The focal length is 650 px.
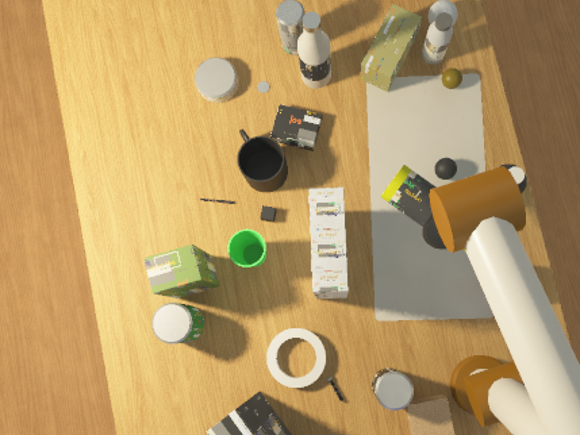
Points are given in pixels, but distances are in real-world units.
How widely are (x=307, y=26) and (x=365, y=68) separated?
0.195 metres

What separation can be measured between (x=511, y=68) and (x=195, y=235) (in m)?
1.196

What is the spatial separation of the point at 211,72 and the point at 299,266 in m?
0.423

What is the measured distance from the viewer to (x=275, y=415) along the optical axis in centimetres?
119.1

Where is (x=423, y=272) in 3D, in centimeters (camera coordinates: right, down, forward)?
(25.8, 10.6, 124.4)

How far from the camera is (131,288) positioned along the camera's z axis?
1282mm

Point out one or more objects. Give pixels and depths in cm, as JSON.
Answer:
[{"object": "bottle", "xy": [314, 53], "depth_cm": 117.3}, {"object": "can", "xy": [216, 80], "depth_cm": 130.6}, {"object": "box", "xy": [181, 272], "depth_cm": 110.8}]

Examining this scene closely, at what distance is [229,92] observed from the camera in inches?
51.31

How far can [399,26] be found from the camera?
125.0 centimetres

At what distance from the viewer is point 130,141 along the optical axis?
133.5 centimetres

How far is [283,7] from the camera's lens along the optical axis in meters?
1.215

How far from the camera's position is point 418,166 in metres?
1.280

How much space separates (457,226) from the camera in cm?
78.2

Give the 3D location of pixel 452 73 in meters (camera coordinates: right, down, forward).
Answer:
(0.313, -0.277, 1.267)

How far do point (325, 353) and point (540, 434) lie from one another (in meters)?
0.486
